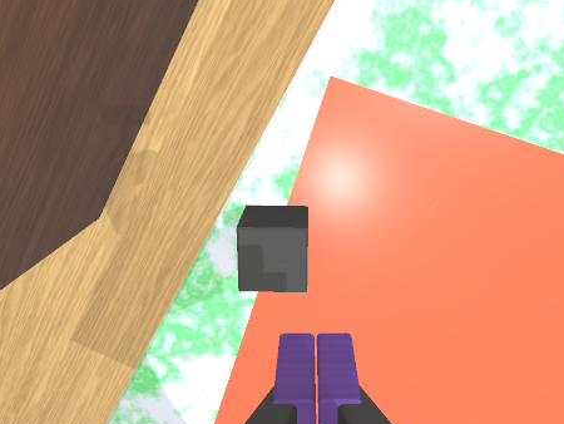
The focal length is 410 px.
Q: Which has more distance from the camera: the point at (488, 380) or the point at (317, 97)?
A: the point at (488, 380)
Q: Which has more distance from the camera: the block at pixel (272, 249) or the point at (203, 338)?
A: the point at (203, 338)
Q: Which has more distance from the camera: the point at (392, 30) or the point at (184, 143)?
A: the point at (184, 143)
